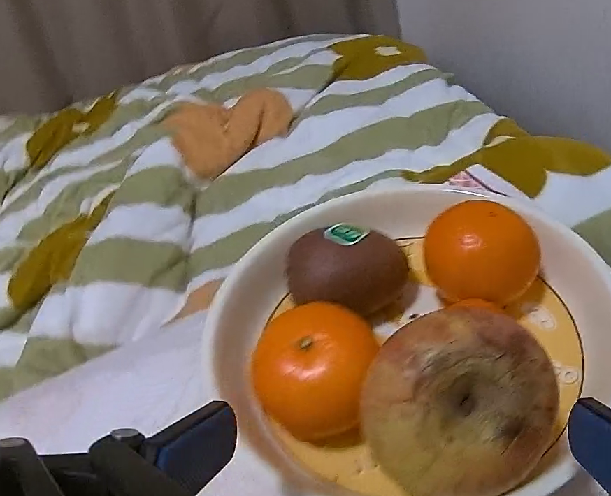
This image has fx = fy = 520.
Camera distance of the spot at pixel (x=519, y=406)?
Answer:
15.5 cm
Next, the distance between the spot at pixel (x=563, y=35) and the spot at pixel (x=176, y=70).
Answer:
84.6 cm
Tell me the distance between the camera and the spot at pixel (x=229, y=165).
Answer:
79.7 cm
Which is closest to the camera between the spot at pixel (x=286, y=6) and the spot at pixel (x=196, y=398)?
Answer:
The spot at pixel (x=196, y=398)
